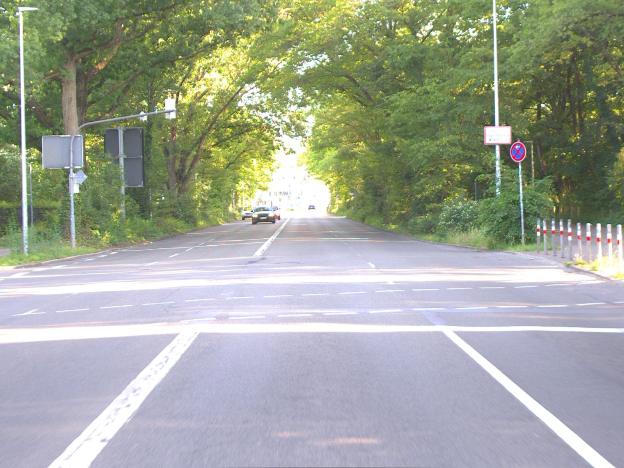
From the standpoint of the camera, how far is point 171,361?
13094mm

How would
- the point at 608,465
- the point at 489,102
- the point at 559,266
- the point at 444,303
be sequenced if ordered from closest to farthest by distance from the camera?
the point at 608,465 < the point at 444,303 < the point at 559,266 < the point at 489,102

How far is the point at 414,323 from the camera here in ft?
56.3

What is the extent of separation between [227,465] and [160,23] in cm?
5449

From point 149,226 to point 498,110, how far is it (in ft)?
63.2

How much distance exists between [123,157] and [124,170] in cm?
144

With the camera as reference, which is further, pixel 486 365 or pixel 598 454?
pixel 486 365

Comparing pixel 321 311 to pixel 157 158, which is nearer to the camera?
pixel 321 311

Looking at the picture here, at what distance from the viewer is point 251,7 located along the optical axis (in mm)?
51238

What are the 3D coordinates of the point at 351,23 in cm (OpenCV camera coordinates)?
(195, -1029, 6568)

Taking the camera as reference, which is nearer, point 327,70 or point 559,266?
point 559,266

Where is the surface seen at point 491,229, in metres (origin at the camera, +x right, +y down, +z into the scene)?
(6.06, -0.17, 45.06)

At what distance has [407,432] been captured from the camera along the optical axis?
902 centimetres

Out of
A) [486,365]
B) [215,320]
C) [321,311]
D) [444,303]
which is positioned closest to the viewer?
[486,365]

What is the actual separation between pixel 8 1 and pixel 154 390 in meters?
58.2

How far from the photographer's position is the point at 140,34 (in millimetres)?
60930

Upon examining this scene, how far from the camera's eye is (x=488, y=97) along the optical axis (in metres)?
57.4

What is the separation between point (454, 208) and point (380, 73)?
10.6 metres

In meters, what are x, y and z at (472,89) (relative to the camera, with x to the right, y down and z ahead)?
(7.07, -6.35, 58.89)

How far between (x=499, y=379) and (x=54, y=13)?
40.5 meters

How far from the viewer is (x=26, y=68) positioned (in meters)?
48.3

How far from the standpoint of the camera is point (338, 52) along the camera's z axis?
222ft

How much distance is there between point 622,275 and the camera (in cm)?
2621
